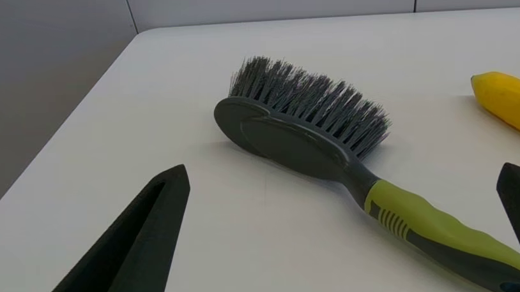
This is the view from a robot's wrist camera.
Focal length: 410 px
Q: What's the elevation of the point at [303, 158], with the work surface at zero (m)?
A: 0.019
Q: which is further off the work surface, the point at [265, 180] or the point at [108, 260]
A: point at [108, 260]
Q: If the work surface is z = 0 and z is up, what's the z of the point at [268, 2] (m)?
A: 0.026
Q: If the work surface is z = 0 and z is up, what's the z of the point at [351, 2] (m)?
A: 0.019
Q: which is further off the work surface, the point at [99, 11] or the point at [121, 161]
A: point at [99, 11]
